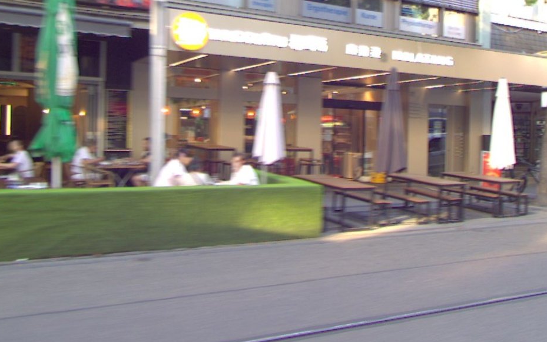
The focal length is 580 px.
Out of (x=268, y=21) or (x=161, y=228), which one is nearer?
(x=161, y=228)

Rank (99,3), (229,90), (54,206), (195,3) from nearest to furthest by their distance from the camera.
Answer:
(54,206), (99,3), (195,3), (229,90)

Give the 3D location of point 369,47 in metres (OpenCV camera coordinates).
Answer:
(2.24, -2.77, 13.39)

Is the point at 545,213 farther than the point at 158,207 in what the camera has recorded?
Yes

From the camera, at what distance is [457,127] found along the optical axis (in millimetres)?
18661

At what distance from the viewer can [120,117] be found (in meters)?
13.0

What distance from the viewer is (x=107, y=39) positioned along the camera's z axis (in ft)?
41.7

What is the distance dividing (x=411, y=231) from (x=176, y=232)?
3.89 meters

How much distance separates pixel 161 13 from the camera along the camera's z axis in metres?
10.4

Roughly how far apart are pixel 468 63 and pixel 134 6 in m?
8.81

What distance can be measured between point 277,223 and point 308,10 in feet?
26.4

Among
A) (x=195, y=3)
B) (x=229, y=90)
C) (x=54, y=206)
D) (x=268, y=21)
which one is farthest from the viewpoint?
(x=229, y=90)

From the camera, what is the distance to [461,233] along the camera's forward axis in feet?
30.5

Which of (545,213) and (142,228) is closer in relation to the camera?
(142,228)

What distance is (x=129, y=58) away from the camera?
42.9 ft

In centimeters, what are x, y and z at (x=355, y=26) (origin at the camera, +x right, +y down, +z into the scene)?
(189, -320, 1322)

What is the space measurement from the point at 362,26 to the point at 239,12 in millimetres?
5415

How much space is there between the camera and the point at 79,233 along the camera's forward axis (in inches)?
298

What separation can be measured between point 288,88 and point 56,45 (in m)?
7.96

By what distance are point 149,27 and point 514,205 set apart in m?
8.38

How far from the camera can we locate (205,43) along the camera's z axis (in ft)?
37.3

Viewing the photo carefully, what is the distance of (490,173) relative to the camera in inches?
483

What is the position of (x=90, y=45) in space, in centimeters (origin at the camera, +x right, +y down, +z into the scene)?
(-401, -264, 1259)
